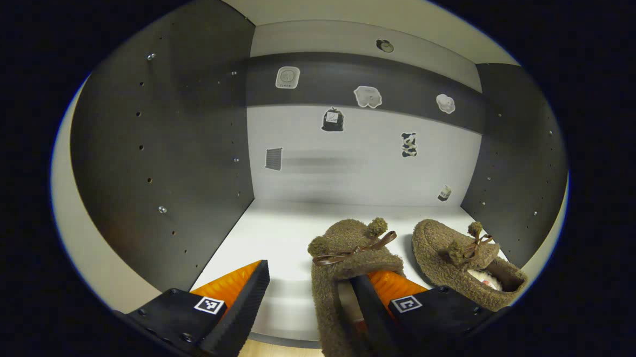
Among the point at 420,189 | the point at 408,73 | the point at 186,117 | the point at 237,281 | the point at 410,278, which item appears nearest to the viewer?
the point at 237,281

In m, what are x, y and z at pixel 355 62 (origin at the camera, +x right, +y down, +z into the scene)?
(0.062, -0.209, 0.212)

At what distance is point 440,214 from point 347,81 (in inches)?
13.89

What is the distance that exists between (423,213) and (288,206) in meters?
0.286

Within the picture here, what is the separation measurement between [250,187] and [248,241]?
133mm

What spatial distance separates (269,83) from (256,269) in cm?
29.1

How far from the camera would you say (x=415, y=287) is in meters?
0.078

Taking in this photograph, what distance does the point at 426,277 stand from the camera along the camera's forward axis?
160 mm

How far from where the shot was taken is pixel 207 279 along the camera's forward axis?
14.4cm

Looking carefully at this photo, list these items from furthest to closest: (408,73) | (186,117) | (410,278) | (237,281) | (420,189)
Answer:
1. (420,189)
2. (408,73)
3. (410,278)
4. (186,117)
5. (237,281)

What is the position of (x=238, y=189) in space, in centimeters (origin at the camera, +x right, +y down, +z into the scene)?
(-13.6, 2.1, 27.4)

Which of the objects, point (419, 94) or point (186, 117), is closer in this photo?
point (186, 117)

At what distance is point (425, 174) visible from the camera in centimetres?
30.8

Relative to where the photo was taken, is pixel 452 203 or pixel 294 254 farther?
pixel 452 203

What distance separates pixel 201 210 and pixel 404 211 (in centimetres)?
35.7

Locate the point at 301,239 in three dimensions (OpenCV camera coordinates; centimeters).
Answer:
(-2.5, 10.6, 24.7)

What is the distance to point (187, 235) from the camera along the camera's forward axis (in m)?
0.138

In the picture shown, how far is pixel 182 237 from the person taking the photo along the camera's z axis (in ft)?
0.424

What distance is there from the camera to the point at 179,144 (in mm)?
125

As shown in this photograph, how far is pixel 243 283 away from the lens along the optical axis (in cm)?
9.2

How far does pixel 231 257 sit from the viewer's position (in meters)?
0.192

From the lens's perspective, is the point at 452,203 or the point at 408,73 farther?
the point at 452,203

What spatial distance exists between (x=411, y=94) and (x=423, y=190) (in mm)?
223
